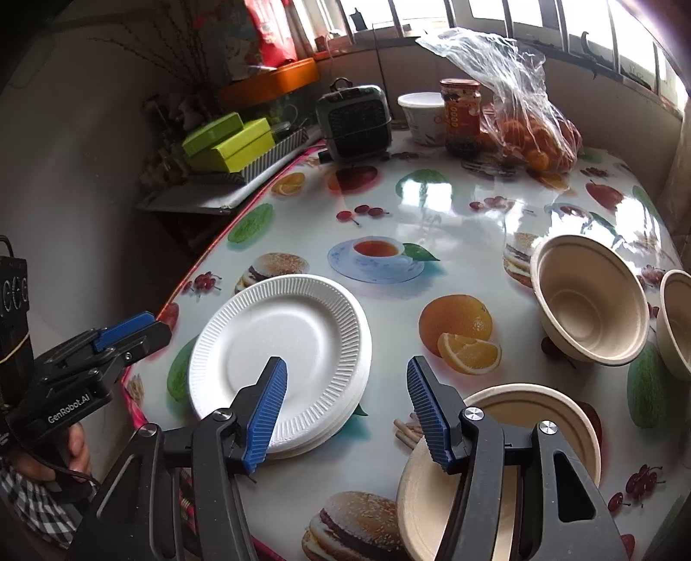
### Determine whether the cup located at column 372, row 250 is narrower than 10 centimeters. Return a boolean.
True

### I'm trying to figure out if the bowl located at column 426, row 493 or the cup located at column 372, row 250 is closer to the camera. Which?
The bowl.

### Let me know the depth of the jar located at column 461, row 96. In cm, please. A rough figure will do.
Roughly 29 centimeters.

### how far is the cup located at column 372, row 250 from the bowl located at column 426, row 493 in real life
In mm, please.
Roughly 237 millimeters.

